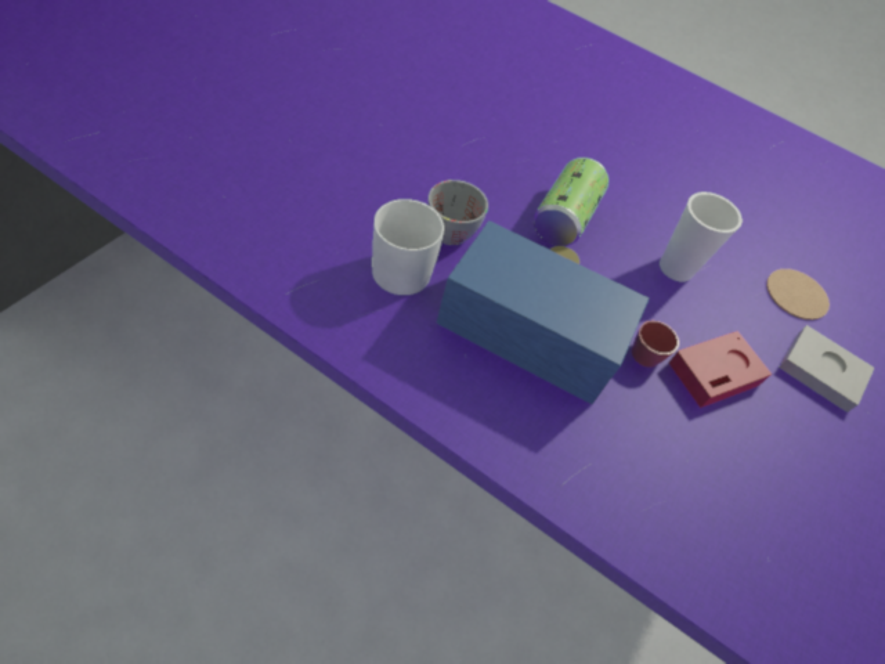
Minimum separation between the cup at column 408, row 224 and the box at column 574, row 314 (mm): 34
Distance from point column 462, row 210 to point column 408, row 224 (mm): 103
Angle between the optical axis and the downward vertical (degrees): 36
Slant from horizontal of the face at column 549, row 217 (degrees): 90
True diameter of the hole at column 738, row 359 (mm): 29
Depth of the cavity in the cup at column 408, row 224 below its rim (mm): 79
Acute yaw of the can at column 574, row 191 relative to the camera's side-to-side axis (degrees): 63
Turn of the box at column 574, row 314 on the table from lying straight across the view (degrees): 28
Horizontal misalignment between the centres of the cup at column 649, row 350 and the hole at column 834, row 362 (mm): 239
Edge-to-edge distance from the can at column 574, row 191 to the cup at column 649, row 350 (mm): 147
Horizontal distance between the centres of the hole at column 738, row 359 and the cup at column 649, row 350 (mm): 104
